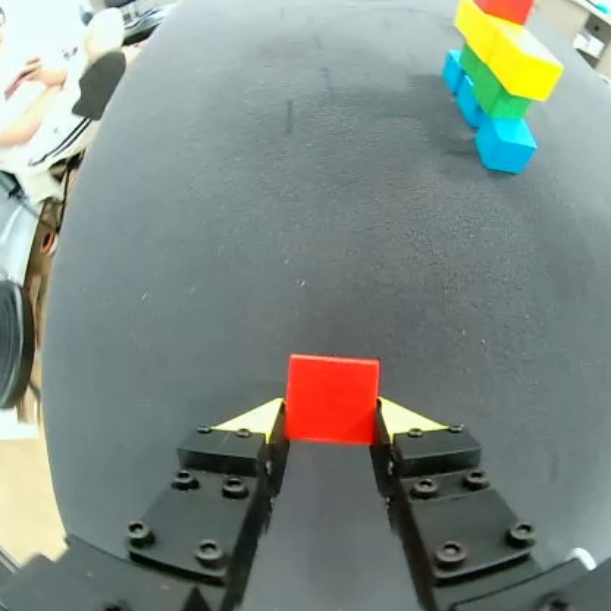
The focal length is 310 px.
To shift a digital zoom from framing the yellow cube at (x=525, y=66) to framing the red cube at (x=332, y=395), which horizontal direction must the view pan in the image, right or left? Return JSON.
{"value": "left"}
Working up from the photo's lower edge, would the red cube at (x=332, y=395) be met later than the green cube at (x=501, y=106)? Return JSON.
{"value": "no"}
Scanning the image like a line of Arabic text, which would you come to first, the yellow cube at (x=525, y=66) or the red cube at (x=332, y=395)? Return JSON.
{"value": "the yellow cube"}
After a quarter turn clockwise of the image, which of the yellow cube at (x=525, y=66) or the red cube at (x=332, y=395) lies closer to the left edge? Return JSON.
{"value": "the red cube"}
